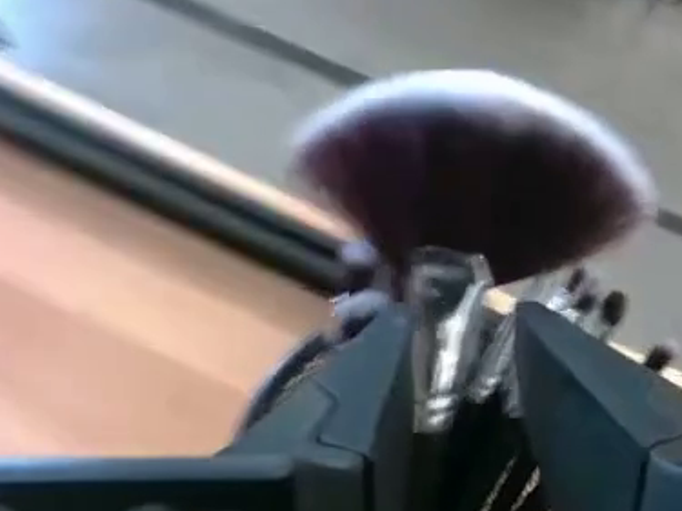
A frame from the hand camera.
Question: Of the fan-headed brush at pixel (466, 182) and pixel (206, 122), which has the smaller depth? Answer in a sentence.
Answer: Comparing how far the fan-headed brush at pixel (466, 182) and pixel (206, 122) are from the camera, the nearer is the fan-headed brush at pixel (466, 182).

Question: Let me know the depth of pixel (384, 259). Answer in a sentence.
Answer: From the viewpoint of this photo, pixel (384, 259) is 13.4 cm away.

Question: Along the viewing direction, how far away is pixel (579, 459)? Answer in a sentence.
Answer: The camera sees pixel (579, 459) at a depth of 7.4 cm.

